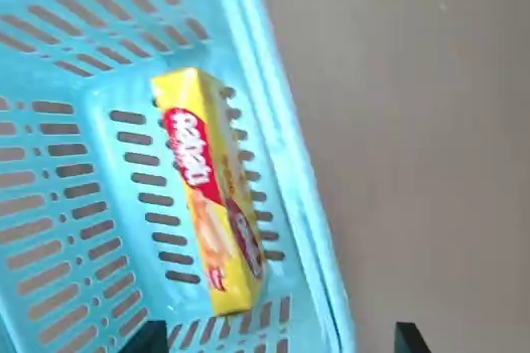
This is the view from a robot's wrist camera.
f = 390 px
- Which way should the camera pan to push the basket seen at (x=88, y=253) out of the frame as quickly as possible: left or right?
= right
- Does the left half of the photo contain more or less of the basket seen at (x=88, y=253) than the right half?
= more
